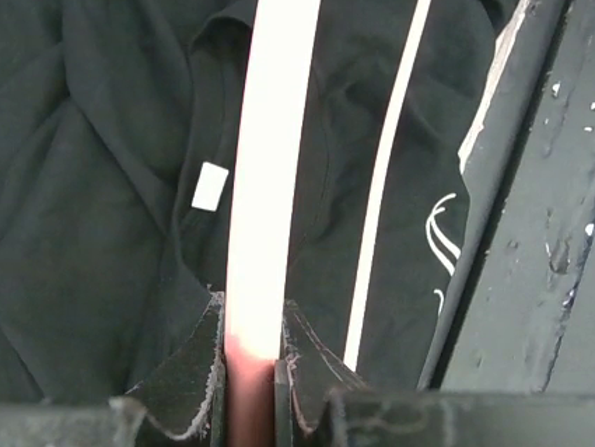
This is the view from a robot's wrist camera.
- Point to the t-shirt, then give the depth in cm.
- (86, 167), 30.7 centimetres
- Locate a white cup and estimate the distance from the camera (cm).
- I can't tell, because I don't see any white cup.
